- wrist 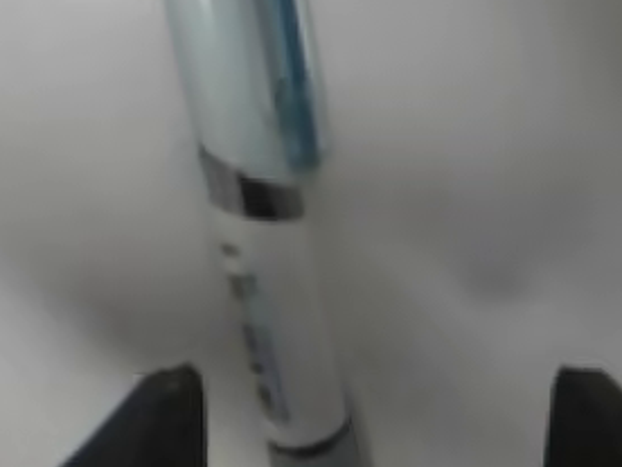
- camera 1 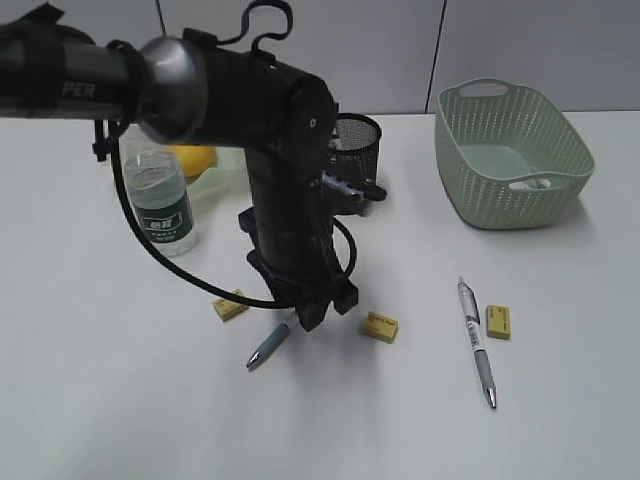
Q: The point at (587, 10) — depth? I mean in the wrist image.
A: about 13.4 cm
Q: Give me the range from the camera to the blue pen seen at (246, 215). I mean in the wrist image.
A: about 14.1 cm
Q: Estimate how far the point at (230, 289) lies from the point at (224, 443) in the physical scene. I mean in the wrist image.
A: about 2.5 cm
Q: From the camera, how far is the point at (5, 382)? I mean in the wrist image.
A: about 15.5 cm
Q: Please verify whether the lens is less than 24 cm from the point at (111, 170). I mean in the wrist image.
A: yes
